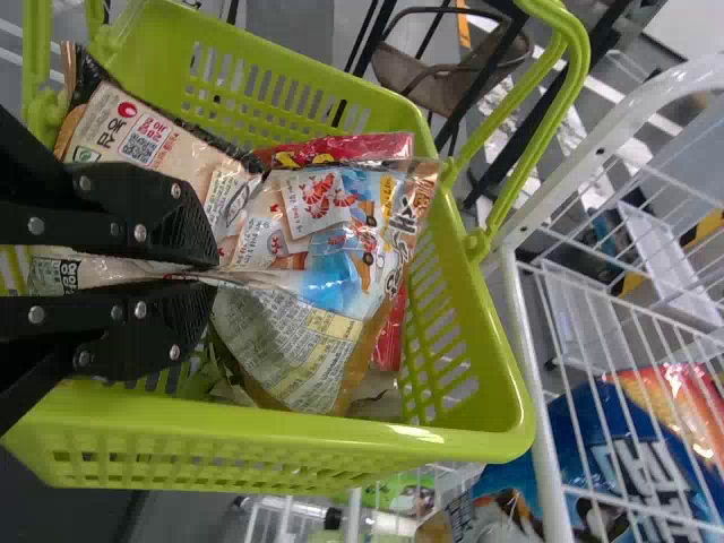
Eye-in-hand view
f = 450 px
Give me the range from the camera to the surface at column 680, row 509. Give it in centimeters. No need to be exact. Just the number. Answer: 31
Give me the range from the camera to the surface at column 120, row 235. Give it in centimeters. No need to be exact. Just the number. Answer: 13
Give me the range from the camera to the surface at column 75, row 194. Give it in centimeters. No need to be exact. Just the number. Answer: 11
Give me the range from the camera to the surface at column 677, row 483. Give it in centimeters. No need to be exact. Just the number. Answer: 31
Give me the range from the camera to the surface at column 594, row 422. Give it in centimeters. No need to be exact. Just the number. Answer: 36
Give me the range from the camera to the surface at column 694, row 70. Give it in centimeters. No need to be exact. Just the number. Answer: 25
